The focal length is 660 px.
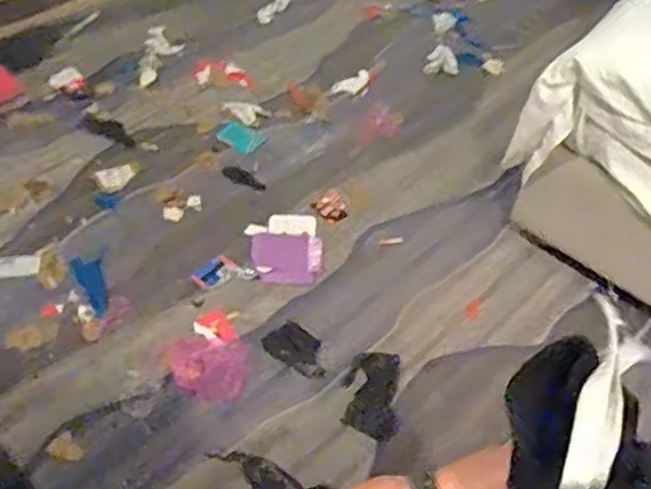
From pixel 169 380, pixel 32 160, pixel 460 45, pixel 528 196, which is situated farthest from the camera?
pixel 460 45

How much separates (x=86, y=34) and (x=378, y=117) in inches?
32.16

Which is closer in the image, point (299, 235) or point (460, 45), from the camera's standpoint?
point (299, 235)

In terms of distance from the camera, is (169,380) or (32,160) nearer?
(169,380)

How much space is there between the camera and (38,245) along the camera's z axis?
1314mm

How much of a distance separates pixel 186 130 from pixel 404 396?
33.69 inches

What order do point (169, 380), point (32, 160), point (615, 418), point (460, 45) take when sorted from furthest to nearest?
point (460, 45), point (32, 160), point (169, 380), point (615, 418)

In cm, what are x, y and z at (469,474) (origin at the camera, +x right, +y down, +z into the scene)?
(8.7, 14.0, 40.0)

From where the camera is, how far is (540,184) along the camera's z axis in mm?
1267

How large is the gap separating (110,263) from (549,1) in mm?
1570

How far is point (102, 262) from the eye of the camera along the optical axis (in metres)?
1.316

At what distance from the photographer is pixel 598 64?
108.1 centimetres

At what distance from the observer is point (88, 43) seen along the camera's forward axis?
1.803 meters

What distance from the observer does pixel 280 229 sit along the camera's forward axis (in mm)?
1411

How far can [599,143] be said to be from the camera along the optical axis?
3.722 feet

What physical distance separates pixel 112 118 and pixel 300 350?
78.2 centimetres

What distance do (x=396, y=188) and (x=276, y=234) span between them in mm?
298

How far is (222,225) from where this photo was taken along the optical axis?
1422mm

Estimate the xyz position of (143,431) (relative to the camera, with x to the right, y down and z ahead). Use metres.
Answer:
(-0.310, 0.318, 1.102)

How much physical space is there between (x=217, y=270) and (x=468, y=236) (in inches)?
20.93

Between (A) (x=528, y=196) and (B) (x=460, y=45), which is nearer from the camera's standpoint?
(A) (x=528, y=196)

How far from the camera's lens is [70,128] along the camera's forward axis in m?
1.534

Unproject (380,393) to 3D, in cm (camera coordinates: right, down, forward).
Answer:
(9.6, 26.2, 115.6)
